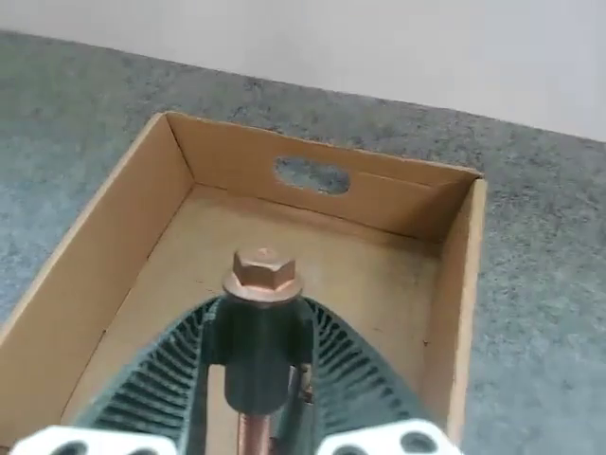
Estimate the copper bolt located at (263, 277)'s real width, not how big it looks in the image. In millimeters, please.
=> 19 mm
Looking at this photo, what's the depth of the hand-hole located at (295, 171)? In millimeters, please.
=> 318 mm
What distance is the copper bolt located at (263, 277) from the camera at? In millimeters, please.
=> 110 mm
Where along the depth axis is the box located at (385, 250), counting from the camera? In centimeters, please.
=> 27.1 cm
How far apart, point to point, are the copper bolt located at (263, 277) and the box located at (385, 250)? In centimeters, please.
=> 17.2 cm
